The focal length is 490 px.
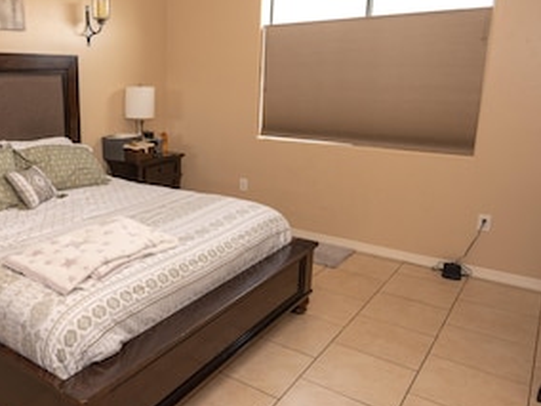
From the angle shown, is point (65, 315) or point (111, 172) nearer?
point (65, 315)

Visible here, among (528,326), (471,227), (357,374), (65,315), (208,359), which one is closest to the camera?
(65,315)

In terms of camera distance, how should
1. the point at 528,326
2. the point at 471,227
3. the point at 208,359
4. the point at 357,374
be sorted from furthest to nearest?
the point at 471,227, the point at 528,326, the point at 357,374, the point at 208,359

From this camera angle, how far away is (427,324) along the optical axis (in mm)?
3153

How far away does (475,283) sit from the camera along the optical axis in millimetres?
3803

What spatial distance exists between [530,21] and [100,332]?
10.4ft

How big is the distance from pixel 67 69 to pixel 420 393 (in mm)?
3078

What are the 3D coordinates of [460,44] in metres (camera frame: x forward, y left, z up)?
(3.65, -1.17, 1.06)

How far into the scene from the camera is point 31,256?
1815mm

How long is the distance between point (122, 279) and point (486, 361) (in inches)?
76.4

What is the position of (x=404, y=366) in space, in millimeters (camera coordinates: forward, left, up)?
(2703, -600, -798)

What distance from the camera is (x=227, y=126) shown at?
14.8ft

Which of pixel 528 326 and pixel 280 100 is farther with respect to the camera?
pixel 280 100

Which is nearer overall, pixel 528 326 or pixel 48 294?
pixel 48 294

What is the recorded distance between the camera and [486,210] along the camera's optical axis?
3.79 m

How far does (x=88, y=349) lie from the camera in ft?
5.21

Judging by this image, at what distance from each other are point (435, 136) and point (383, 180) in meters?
0.46

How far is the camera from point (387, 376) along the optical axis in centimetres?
260

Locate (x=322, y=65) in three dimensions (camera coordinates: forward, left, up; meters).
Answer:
(4.07, -0.35, 1.09)

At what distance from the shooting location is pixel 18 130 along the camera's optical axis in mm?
3182

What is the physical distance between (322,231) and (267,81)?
135 centimetres

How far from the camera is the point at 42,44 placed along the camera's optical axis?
3342 millimetres

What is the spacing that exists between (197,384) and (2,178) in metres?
1.58
